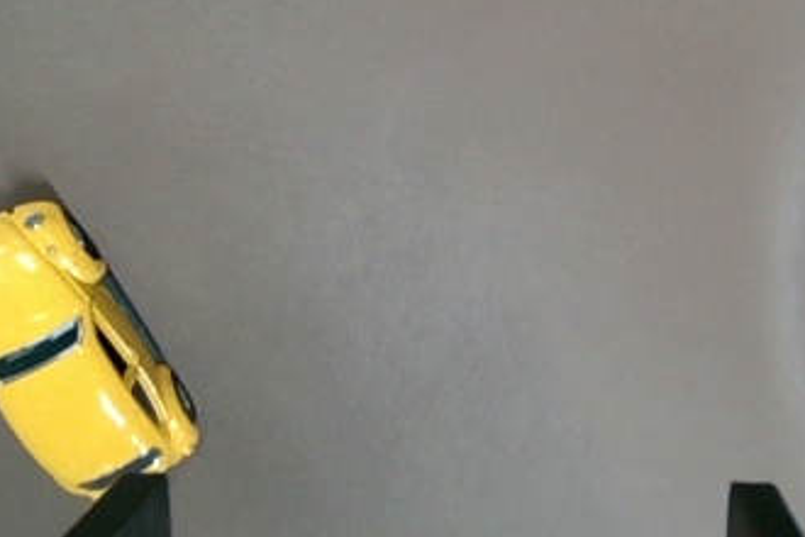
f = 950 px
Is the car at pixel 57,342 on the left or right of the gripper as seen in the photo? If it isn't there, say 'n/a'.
Left.
